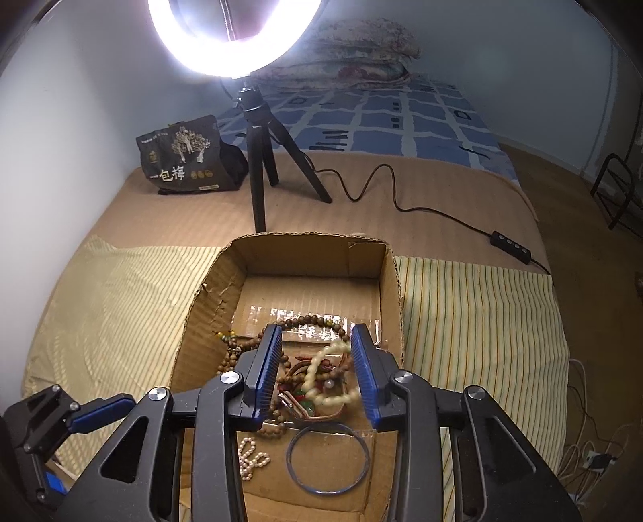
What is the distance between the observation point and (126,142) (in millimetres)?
496

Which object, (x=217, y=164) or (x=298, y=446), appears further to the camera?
(x=217, y=164)

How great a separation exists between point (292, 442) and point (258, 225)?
0.264 metres

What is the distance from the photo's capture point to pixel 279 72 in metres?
0.775

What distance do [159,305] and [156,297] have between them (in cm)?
1.7

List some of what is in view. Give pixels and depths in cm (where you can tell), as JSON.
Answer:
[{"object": "thin blue bangle", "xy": [328, 458]}, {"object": "small black tripod", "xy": [261, 161], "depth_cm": 27.9}, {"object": "yellow striped cloth", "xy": [482, 321], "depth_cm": 21.4}, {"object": "dark snack bag", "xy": [187, 157], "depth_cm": 37.3}, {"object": "ring light", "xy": [235, 44]}]

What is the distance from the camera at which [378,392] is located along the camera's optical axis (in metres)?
0.067

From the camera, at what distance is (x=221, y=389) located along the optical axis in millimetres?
70

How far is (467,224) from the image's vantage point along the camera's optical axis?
11.88 inches

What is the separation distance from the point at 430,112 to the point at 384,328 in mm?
730

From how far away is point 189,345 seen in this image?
0.190 meters

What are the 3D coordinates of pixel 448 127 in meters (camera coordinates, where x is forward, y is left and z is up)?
(0.529, -0.362, 0.381)

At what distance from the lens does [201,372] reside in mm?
195

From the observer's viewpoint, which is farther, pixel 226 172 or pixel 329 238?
pixel 226 172

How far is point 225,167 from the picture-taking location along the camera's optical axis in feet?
1.215

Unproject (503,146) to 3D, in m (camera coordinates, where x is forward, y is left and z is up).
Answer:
(1.053, -1.145, 0.738)

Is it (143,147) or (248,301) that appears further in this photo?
(143,147)

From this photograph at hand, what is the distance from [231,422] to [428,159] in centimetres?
51.1
